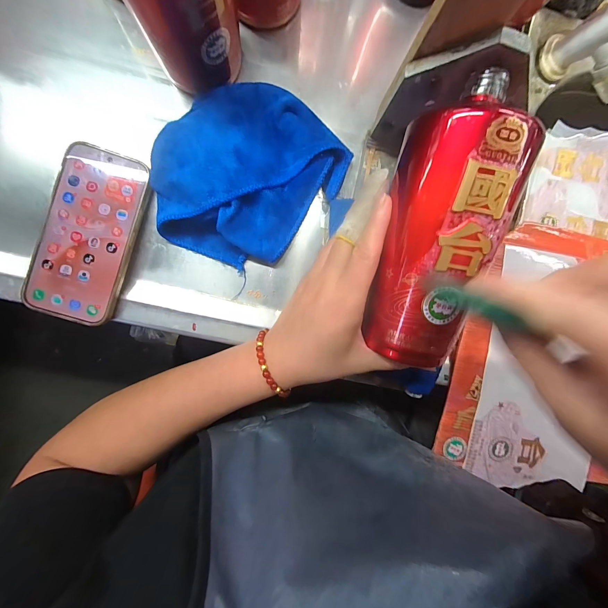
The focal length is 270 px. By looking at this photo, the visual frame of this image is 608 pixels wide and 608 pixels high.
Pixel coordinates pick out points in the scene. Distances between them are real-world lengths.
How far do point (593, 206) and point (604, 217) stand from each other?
22mm

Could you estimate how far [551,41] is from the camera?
275 millimetres

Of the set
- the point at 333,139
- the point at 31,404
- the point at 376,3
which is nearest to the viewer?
the point at 333,139

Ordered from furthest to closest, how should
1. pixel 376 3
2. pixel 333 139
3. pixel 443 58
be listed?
pixel 376 3 → pixel 333 139 → pixel 443 58

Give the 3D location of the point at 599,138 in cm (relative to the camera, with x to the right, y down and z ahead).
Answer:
(36.4, -20.3, 33.6)

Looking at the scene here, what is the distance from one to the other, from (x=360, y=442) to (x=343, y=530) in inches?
3.32

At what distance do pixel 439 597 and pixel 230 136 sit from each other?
347mm

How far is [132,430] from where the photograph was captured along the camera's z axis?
23.4cm

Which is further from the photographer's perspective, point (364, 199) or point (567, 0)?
point (567, 0)

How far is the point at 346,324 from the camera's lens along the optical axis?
20.1 cm

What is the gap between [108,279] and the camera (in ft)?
0.83

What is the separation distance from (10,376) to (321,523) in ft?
3.61

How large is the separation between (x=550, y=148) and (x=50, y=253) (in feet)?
1.82

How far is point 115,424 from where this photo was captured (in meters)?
0.24

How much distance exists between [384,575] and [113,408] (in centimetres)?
24.5

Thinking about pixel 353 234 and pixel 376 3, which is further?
pixel 376 3

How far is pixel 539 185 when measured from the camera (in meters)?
0.34

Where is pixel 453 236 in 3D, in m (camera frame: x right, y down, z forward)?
(0.093, -0.042, 0.170)

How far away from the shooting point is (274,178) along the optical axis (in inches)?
10.11

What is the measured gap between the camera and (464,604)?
150 mm

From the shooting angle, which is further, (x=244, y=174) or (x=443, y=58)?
(x=244, y=174)

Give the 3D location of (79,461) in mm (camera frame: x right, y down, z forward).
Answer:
(-187, 131, 227)

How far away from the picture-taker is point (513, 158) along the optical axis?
6.15 inches
